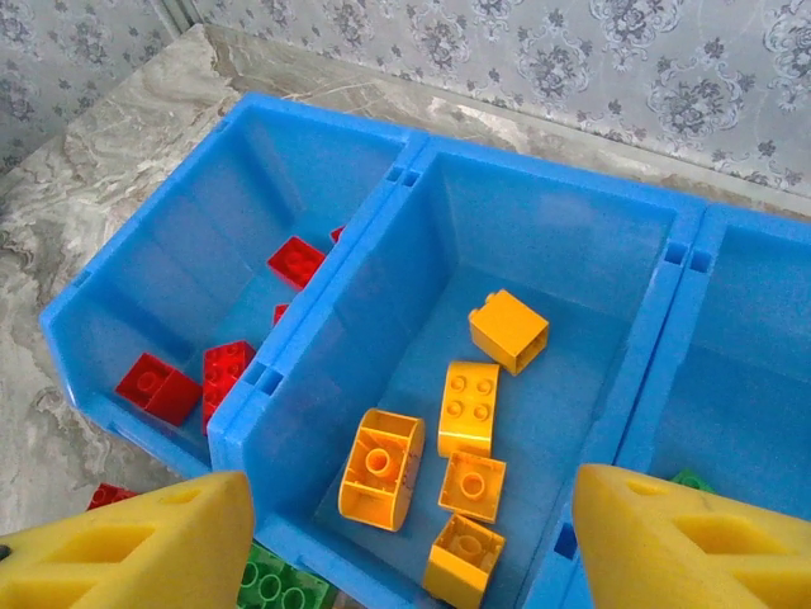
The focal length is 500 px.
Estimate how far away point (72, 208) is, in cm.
50.8
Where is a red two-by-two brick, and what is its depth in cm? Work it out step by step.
Position in the image: (153, 386)
Edges: (129, 371), (192, 409)
Size in the image = sqrt((192 - 129)^2 + (409 - 371)^2) = 74 px
Real size ≈ 4.9 cm
Depth = focal length * real size / size in the image = 500 * 4.9 / 74 = 33.1 cm
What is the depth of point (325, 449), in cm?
28.9
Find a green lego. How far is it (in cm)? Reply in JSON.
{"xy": [274, 584], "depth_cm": 27.9}
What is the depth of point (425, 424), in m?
0.319
